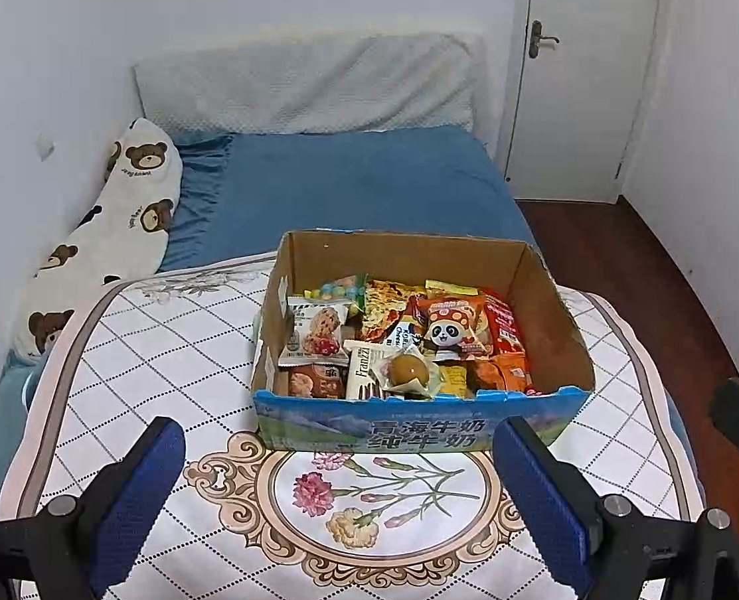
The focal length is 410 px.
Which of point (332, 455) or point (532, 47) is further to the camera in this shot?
point (532, 47)

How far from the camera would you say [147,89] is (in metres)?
1.468

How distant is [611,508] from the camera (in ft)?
0.226

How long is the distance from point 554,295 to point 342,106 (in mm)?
1495

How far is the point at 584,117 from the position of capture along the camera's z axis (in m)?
1.824

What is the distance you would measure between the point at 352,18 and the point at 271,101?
1.691 ft

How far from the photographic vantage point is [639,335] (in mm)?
1533

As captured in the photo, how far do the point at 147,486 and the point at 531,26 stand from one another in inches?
81.74

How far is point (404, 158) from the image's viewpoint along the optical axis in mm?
1545

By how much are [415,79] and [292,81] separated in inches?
21.06

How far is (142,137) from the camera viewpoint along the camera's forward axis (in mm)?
1345

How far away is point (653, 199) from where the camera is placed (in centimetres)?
190.4

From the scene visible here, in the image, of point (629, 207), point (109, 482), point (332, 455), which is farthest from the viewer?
point (629, 207)

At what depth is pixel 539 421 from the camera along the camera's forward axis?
0.383 metres

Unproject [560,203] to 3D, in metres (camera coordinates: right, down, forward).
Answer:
(1.141, -0.570, 2.195)

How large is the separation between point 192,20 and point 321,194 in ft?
3.314

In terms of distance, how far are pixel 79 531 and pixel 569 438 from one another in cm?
49.0

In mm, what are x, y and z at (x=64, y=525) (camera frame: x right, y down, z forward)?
(-60, 46, 55)

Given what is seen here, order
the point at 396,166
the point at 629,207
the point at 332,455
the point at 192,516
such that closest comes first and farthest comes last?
the point at 192,516, the point at 332,455, the point at 396,166, the point at 629,207

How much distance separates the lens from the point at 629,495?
0.365 meters

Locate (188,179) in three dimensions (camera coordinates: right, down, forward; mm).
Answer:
(-704, -478, 1437)

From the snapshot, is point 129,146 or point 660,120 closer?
point 129,146

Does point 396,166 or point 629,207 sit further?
point 629,207
